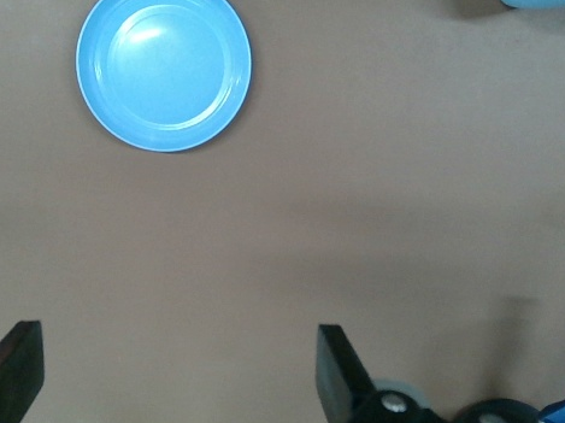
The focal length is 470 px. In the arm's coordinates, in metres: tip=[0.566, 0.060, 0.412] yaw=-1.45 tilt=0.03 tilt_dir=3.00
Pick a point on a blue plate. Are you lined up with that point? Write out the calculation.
Blue plate: at (162, 58)
Going straight down, the gripper lands at: (205, 164)
Offset right in the picture ≈ -0.048 m
Offset up in the picture ≈ 0.127 m
Picture right, in the arm's axes = (cos(yaw), sin(yaw)) = (cos(-1.45), sin(-1.45)) = (0.121, -0.993)
Picture up, in the arm's axes = (-sin(yaw), cos(yaw)) = (0.993, 0.121)
Move = offset right · picture right + offset up · picture up = -0.048 · (0.121, -0.993) + 0.127 · (0.993, 0.121) = (0.120, 0.063) m
Target = tip + move = (0.566, 0.060) + (0.120, 0.063) = (0.686, 0.123) m
Distance to move = √(0.120² + 0.063²) = 0.136 m
Lined up (within 0.02 m)? 0.136 ≥ 0.02, so no
